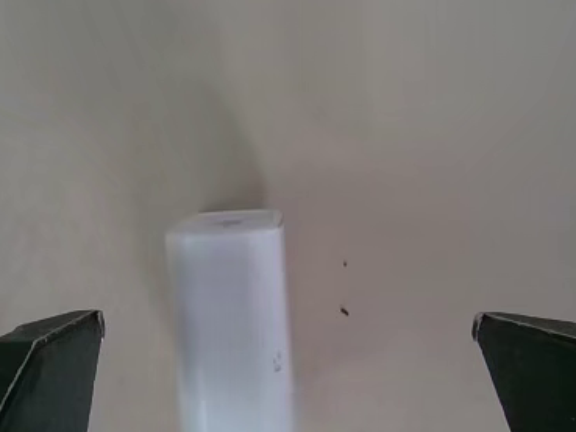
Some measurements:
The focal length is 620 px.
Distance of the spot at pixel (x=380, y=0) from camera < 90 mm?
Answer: no
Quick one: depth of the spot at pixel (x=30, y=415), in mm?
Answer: About 67 mm from the camera.
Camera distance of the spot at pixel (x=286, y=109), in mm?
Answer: Close to 144 mm.
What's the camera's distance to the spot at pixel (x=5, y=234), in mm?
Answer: Somewhere near 148 mm.
